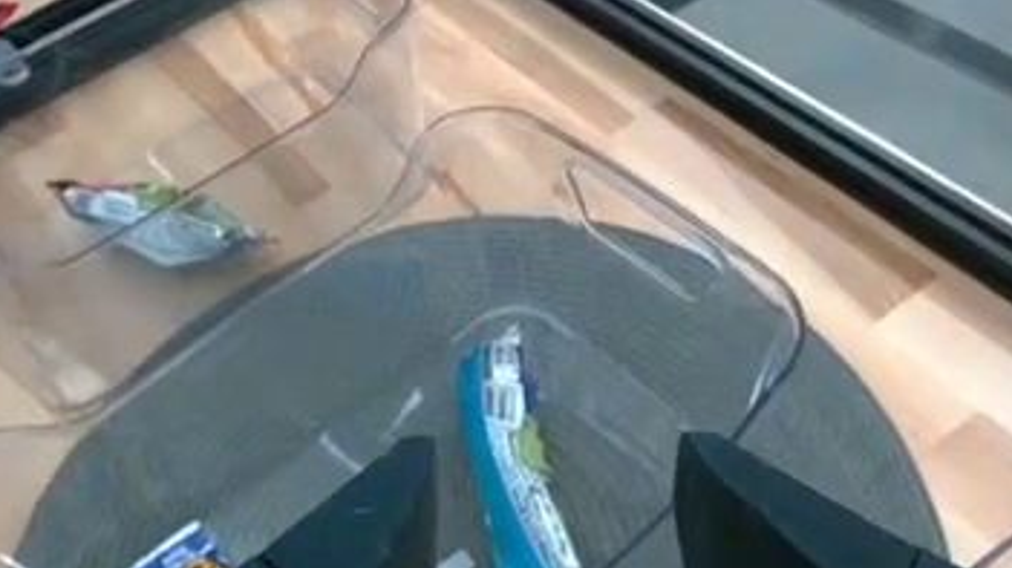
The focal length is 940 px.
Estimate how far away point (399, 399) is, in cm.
41.7
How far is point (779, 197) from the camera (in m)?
0.46
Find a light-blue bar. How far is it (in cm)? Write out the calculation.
Position in the image: (514, 480)
Opposite edges: (479, 493), (546, 478)
Apparent size = √((546 − 479)² + (493 − 478)²) = 69 px
True size ≈ 2.6 cm
Depth = focal length × true size ÷ apparent size = 940 × 2.6 ÷ 69 = 35.4 cm
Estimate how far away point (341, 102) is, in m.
0.55
